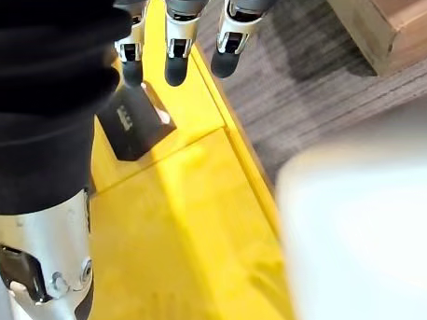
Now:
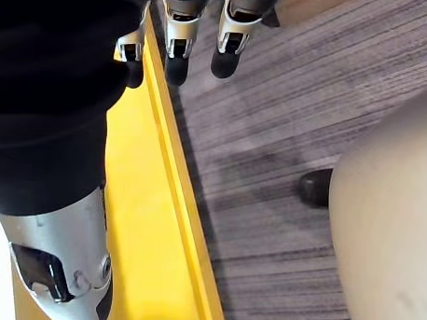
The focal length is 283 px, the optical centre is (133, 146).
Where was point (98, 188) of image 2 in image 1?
on the gripper
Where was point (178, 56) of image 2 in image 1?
on the gripper
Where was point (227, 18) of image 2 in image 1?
on the gripper
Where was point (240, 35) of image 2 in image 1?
on the gripper
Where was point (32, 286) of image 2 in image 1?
on the gripper
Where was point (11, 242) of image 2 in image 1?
on the gripper
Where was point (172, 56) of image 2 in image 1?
on the gripper
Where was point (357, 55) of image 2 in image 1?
out of view
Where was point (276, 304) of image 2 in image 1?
out of view
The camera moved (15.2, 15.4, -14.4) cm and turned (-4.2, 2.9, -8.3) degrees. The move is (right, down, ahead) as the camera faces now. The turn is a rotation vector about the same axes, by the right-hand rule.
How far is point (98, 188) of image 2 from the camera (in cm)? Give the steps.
In image 1: it moves with the camera, so can't triangulate
Depth by eye ≈ 6.4 cm
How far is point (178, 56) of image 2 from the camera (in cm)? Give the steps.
In image 1: it moves with the camera, so can't triangulate
Depth by eye ≈ 17.5 cm
